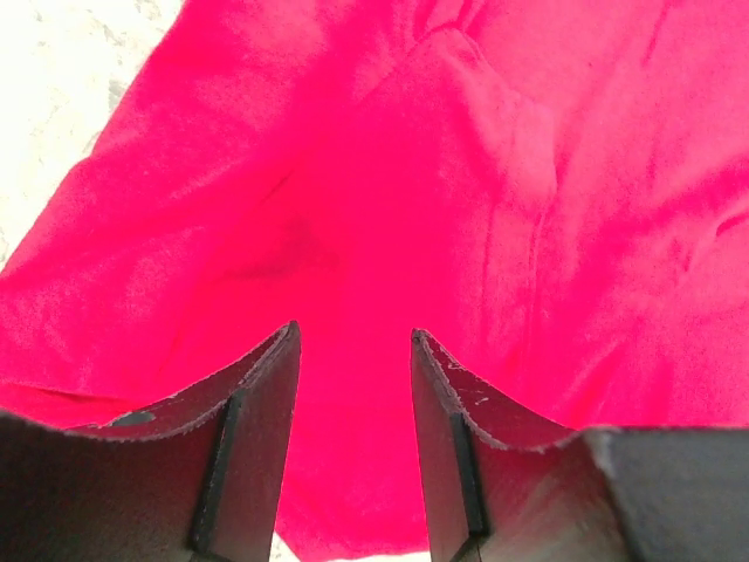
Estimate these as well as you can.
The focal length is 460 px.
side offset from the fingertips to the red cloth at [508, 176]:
7 cm to the right.
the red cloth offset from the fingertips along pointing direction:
10 cm.
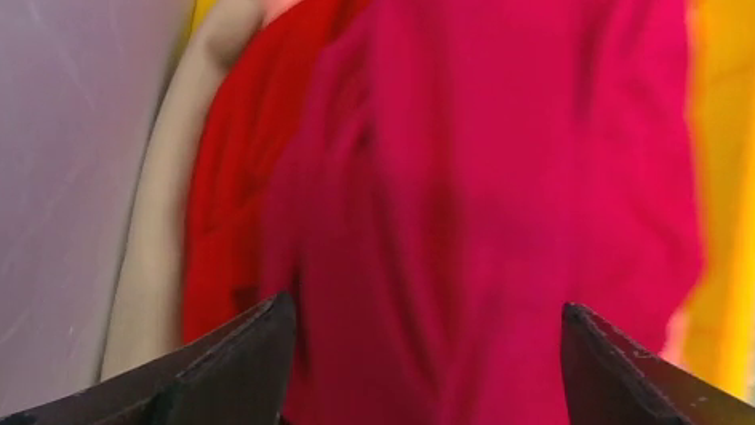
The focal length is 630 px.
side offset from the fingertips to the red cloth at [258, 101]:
6 cm to the left.
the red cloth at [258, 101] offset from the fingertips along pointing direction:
9 cm.
